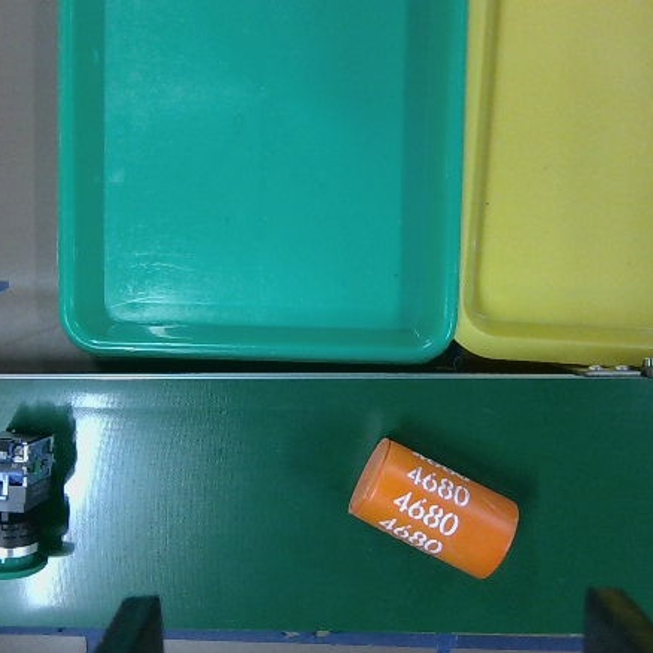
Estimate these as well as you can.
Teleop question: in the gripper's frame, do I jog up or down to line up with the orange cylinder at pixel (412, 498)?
For pointing at the orange cylinder at pixel (412, 498), the required vertical shift in the end effector's frame is down.

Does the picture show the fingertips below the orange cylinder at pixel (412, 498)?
Yes.

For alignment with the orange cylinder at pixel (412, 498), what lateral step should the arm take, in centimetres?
For the orange cylinder at pixel (412, 498): 3.8 centimetres to the right.

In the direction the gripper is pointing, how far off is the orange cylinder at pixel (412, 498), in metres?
About 0.205 metres, forward only.

